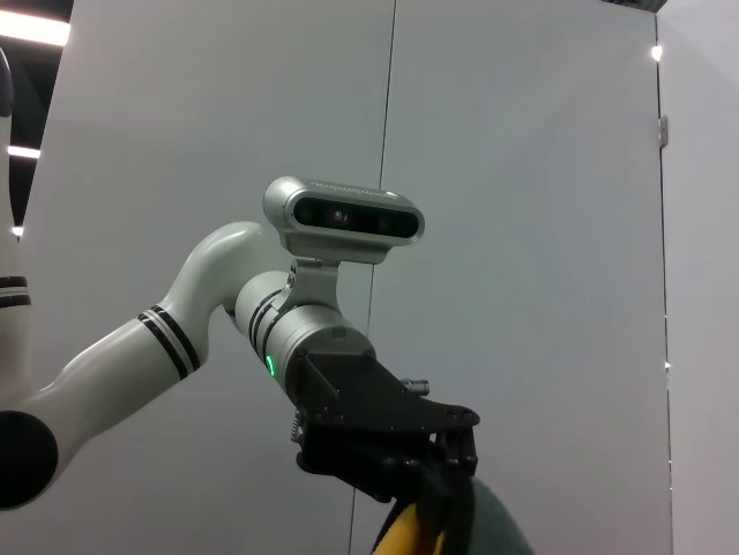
- point 490,38 depth: 36.3 inches
- Euclidean distance point 584,125 to point 83,65: 24.6 inches
- point 83,65 z-depth: 31.8 inches
- point 282,125 depth (from camera): 33.2 inches
- camera proximity point 53,538 vs point 434,139: Point 53,538
